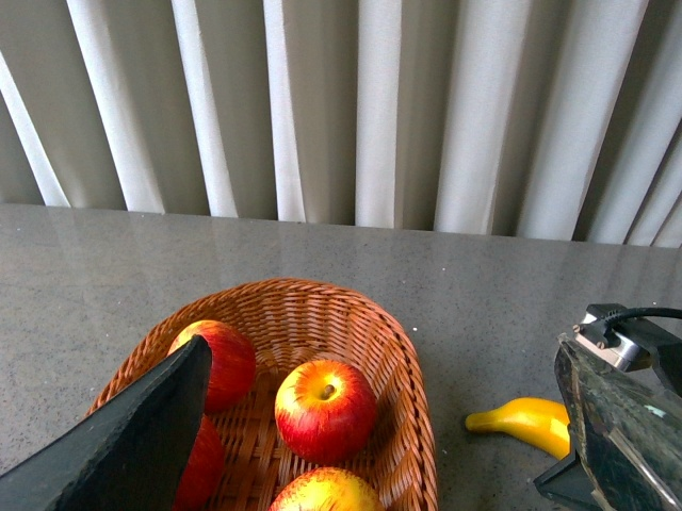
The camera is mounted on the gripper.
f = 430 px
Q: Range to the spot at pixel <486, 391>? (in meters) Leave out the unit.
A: 0.405
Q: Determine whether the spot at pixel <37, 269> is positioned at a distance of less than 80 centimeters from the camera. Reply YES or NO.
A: YES
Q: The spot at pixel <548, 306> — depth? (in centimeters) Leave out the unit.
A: 51.4
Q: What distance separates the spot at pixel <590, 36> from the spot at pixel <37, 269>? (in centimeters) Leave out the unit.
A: 79.0
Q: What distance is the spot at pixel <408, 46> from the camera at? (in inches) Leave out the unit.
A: 21.2
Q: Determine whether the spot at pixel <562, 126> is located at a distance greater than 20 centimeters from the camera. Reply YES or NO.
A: YES
